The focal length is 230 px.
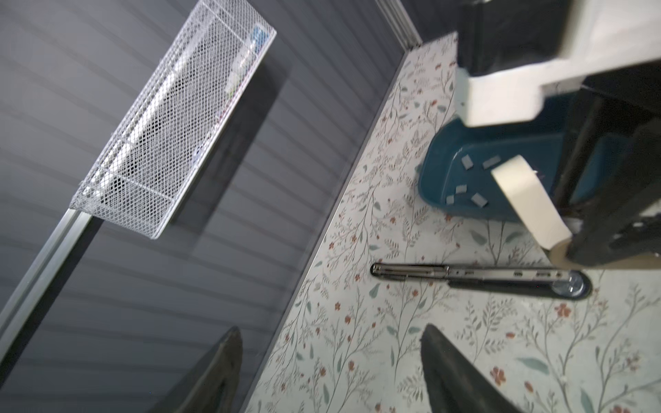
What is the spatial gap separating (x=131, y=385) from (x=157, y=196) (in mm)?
409

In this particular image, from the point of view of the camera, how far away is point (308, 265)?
2.152 feet

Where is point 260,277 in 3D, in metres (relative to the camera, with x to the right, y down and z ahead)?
(-0.184, 0.173, 0.605)

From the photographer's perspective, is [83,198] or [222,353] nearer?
[222,353]

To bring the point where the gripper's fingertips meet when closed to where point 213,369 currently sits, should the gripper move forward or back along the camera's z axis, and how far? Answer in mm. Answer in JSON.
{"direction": "back", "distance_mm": 22}

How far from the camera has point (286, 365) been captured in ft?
1.773

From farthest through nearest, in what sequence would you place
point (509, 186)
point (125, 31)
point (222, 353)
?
point (125, 31), point (509, 186), point (222, 353)

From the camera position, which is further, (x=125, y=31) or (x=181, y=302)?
(x=181, y=302)

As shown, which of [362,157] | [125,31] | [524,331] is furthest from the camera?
[362,157]

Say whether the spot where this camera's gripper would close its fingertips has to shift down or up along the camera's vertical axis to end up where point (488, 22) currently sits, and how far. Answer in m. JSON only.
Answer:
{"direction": "up", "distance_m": 0.113}

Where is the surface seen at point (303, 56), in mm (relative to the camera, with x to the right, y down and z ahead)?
(-69, -349, 578)

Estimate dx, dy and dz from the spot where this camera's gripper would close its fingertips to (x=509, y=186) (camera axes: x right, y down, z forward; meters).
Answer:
(0.098, -0.061, 0.032)

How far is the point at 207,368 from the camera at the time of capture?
0.071m

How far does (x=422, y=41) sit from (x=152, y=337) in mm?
1047

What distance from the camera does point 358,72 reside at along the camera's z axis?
68.0 cm

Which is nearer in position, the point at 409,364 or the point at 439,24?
the point at 409,364

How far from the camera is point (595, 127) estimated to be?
12.1 cm

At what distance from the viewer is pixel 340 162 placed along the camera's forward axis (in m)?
0.694

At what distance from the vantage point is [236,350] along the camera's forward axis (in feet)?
0.291

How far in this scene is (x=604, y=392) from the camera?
22.7 cm

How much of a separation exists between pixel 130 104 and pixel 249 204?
0.894 ft

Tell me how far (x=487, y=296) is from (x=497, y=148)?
231mm

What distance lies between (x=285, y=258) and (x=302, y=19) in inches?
22.35

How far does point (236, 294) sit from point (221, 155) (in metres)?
0.315

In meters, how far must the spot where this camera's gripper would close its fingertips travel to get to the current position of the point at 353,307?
0.411

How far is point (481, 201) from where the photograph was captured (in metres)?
0.376

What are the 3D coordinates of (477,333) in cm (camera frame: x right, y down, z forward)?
(20.0, 16.2, 31.6)
